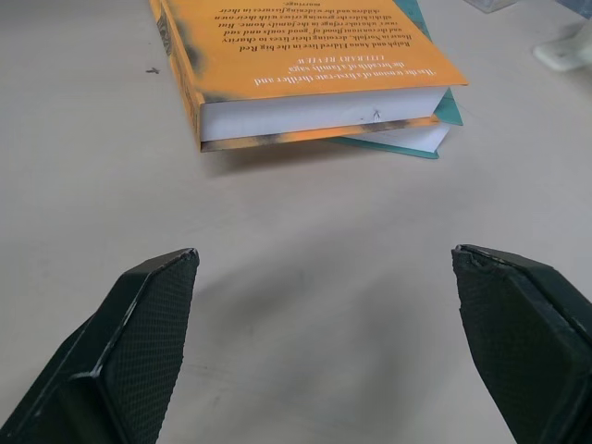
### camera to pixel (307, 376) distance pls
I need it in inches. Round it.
6

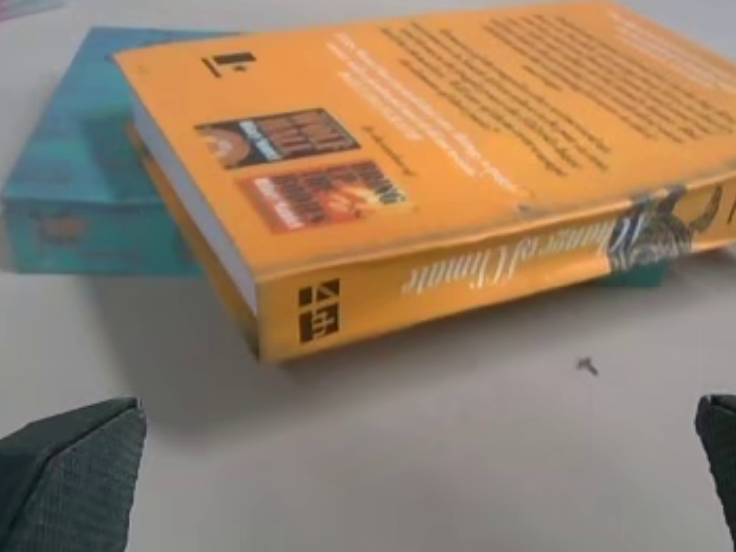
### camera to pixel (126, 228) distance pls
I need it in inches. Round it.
12

